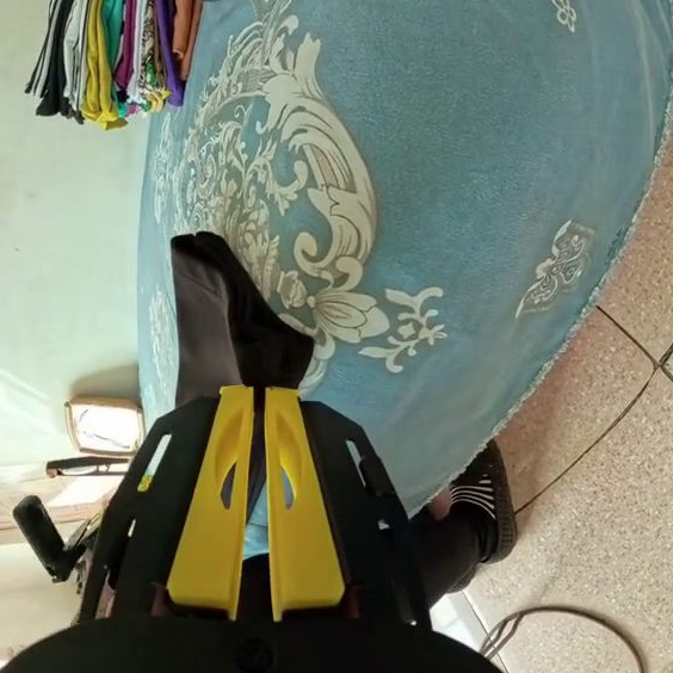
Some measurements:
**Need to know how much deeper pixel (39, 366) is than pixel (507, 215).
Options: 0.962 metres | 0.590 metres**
0.962 metres

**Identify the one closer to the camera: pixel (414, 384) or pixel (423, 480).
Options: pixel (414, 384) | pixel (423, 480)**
pixel (414, 384)

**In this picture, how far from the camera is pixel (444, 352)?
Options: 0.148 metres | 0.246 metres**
0.246 metres

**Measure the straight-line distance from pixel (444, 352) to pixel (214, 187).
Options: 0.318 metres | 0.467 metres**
0.318 metres

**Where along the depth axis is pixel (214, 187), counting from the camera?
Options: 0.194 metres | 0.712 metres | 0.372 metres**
0.372 metres

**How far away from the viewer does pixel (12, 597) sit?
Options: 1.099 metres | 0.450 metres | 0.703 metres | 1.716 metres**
1.716 metres

